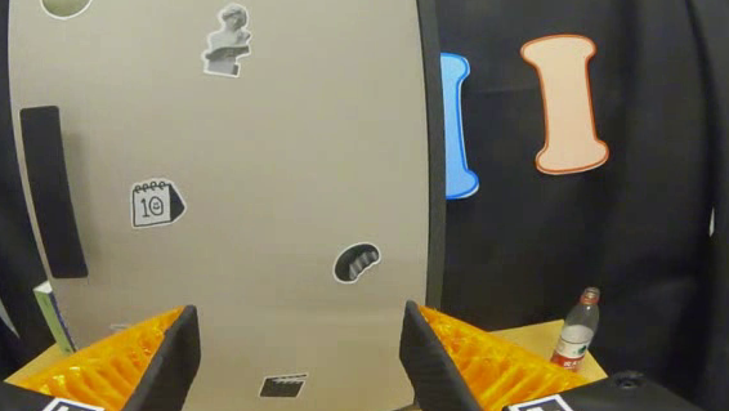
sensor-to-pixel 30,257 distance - 33.7 in
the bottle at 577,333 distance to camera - 24.3 in
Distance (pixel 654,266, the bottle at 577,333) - 15.6 in
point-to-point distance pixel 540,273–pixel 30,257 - 49.2 in
